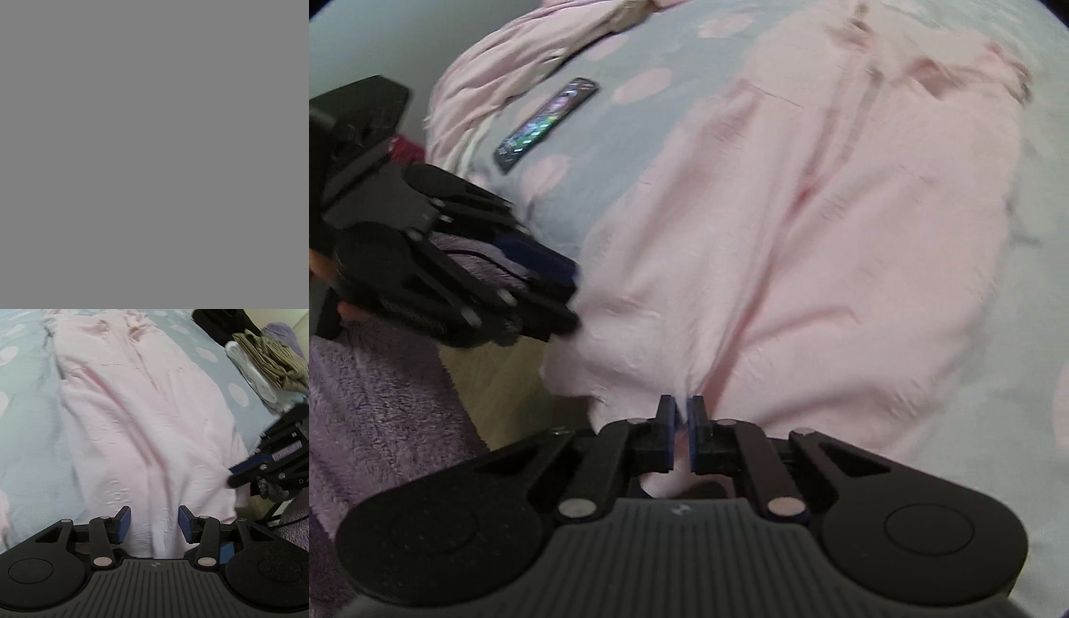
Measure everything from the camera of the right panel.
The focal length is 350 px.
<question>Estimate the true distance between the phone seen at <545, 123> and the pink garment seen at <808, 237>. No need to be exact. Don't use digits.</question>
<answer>Three hundred forty-one millimetres.</answer>
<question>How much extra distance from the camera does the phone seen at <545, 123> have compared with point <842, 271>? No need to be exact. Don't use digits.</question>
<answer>One hundred seventy-eight millimetres.</answer>
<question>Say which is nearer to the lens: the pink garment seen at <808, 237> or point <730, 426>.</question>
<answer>Point <730, 426>.</answer>
